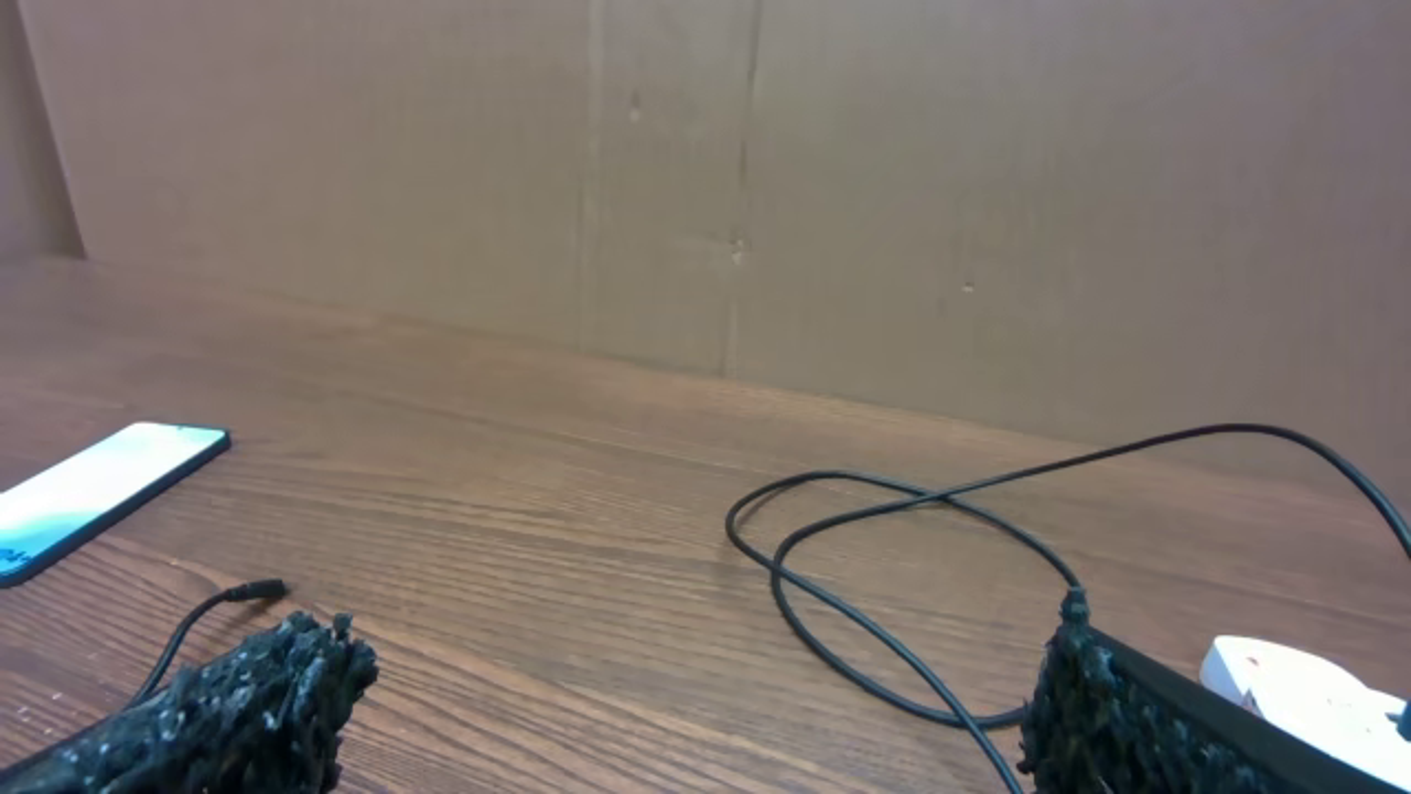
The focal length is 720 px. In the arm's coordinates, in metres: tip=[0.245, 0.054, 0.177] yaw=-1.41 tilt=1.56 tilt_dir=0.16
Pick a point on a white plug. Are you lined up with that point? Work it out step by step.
White plug: pixel (1262, 662)
Where the gripper would land if it went straight down: below the picture
Error right in the picture ≈ 0.273 m
Error up in the picture ≈ 0.177 m
Picture right, in the arm's axes = (cos(yaw), sin(yaw)) = (cos(-1.41), sin(-1.41)) = (0.160, -0.987)
Picture up, in the arm's axes = (-sin(yaw), cos(yaw)) = (0.987, 0.160)
Move = error right × picture right + error up × picture up = 0.273 × (0.160, -0.987) + 0.177 × (0.987, 0.160) = (0.218, -0.241) m
New position = tip + move = (0.245, 0.054) + (0.218, -0.241) = (0.463, -0.187) m
Length of the move = √(0.218² + (-0.241)²) = 0.325 m
Lined up (within 0.02 m)? 0.325 ≥ 0.02, so no
